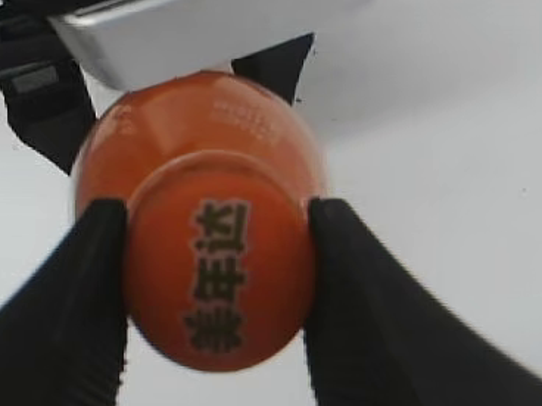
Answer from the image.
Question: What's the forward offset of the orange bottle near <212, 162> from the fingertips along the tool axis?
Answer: 0.6 cm more.

